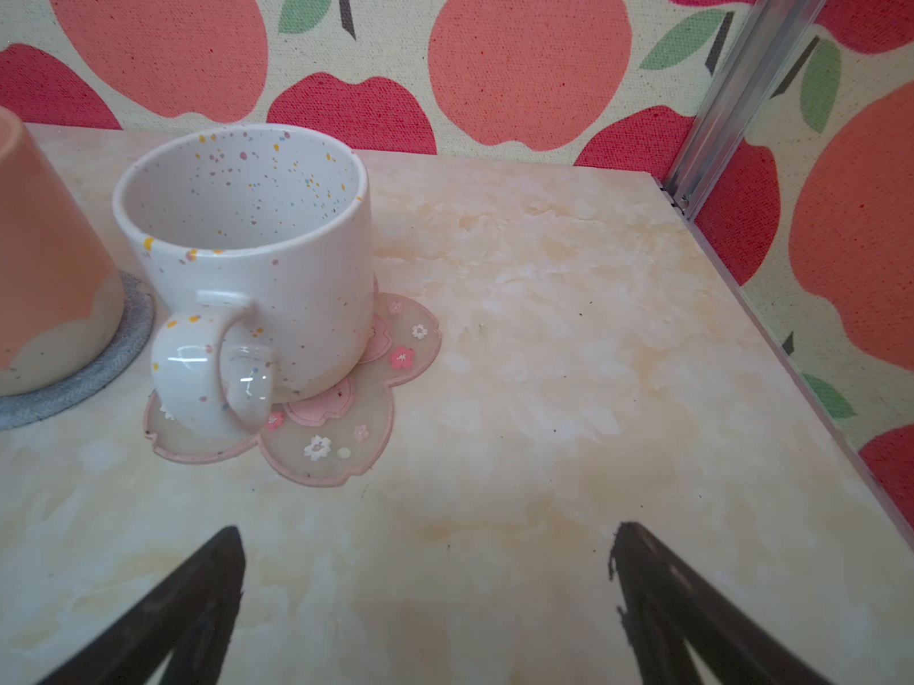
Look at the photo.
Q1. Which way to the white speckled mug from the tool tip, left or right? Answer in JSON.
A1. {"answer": "left"}

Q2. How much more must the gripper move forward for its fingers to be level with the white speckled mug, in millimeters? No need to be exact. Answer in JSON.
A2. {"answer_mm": 55}

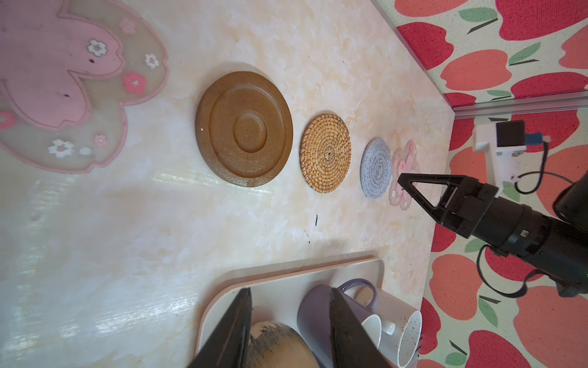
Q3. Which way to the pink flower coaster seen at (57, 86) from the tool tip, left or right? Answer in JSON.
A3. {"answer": "left"}

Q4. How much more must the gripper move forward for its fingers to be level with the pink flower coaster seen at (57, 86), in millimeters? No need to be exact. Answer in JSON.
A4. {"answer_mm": 87}

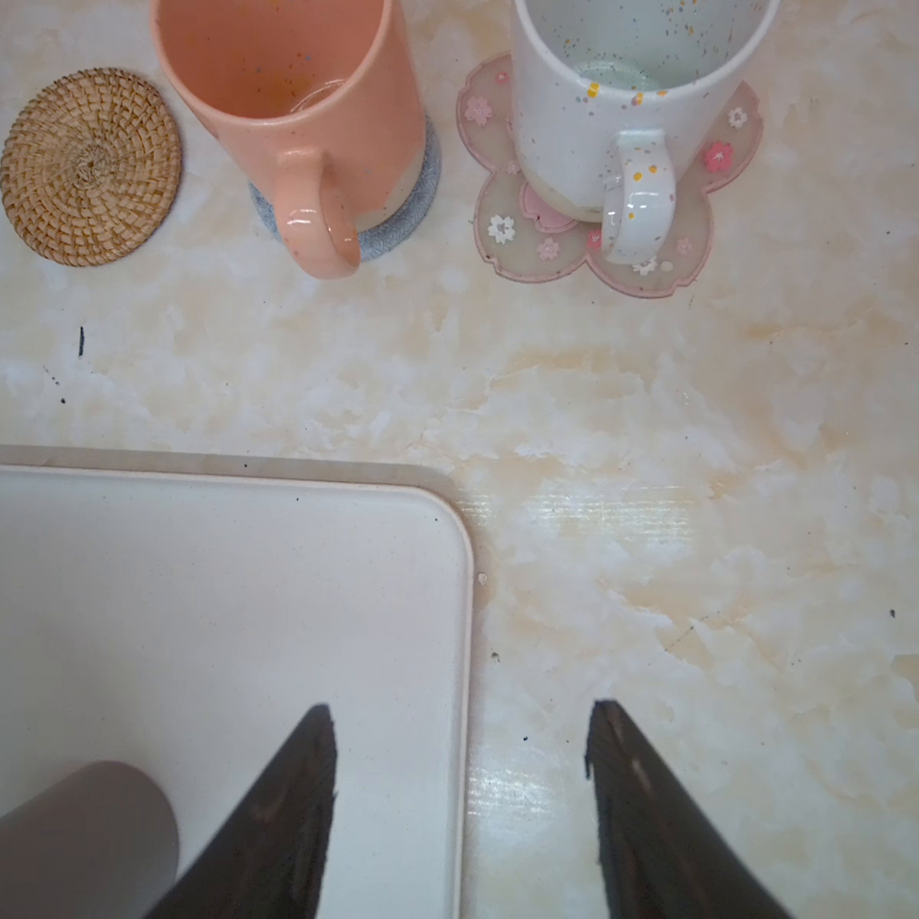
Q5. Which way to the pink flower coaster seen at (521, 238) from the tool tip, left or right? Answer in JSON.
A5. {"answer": "right"}

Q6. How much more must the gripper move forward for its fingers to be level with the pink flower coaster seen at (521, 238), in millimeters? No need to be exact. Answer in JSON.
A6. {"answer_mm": 221}

